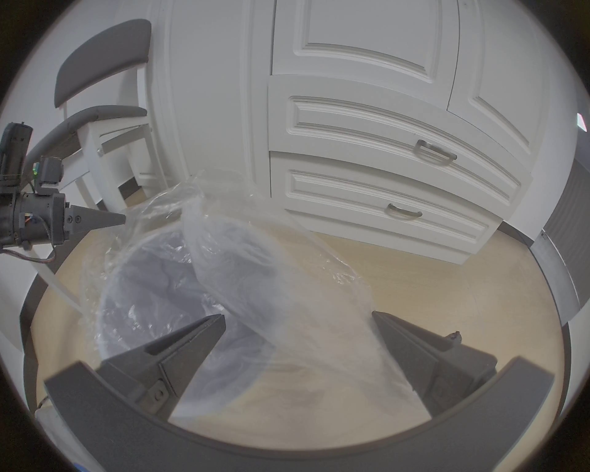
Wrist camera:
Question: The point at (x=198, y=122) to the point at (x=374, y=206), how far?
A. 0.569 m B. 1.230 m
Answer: A.

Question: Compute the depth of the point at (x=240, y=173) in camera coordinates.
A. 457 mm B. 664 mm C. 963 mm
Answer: A.

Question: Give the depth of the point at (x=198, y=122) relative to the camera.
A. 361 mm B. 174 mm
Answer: A.

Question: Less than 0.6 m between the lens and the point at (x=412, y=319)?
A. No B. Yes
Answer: B.

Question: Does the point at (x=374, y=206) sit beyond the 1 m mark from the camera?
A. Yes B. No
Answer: B.

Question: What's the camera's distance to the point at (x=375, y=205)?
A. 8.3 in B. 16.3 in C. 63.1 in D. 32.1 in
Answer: B.

